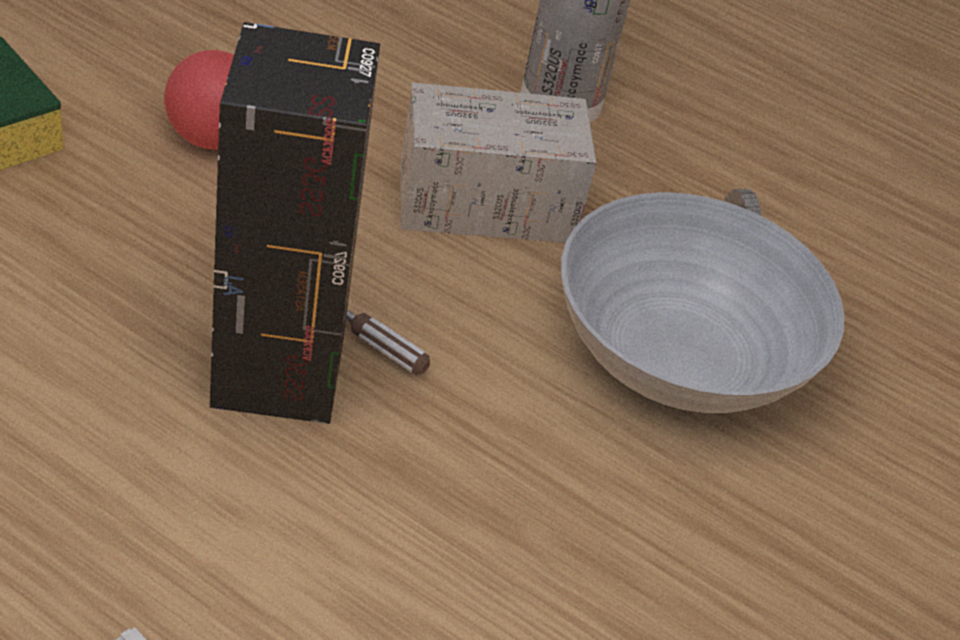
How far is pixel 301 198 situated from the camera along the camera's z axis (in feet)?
2.36

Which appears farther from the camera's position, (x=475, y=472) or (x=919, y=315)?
(x=919, y=315)

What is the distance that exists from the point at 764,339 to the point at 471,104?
24.5 cm

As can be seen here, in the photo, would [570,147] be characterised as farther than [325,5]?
No

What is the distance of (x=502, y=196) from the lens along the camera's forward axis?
0.95m

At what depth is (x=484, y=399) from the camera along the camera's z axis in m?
0.87

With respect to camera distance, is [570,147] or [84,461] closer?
[84,461]

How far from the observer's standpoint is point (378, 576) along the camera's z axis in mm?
770

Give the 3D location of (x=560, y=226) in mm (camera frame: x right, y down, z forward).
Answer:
(54, -63, 973)

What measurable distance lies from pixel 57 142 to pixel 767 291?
47.8cm

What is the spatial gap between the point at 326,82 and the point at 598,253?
280mm

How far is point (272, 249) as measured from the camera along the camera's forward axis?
0.74m

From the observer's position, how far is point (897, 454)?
0.89m

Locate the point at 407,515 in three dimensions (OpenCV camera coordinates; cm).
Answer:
(-4.0, 10.8, 80.2)

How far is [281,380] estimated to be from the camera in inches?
32.06

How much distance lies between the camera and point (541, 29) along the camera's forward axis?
1040mm

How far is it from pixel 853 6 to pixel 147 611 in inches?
33.07
